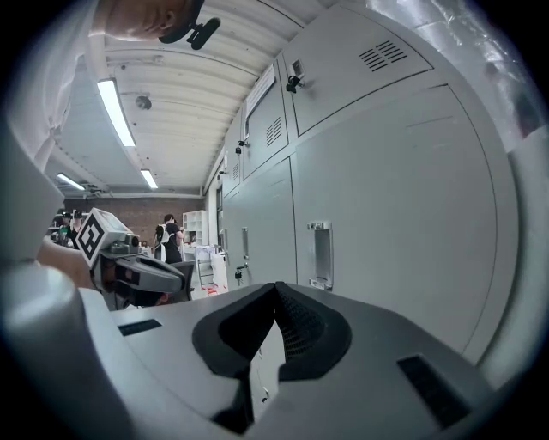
Operator: What depth would a depth sensor at the camera report for the point at (219, 210)? I need it in centimetres.
Robot: 344.3 centimeters
Operator: Depth reading at the door @ (386, 215)? I need it in centimetres.
Robot: 12.6 centimeters
Operator: How much extra depth does the point at (252, 255) have over the point at (280, 264)? I need it in centimetres.
Robot: 10.8 centimeters
Operator: which of the point at (349, 228) and the point at (238, 137) does the camera see from farther away
Robot: The point at (238, 137)
Operator: From the camera's point of view, is the point at (275, 227) or the point at (290, 149) farther away?
Robot: The point at (275, 227)
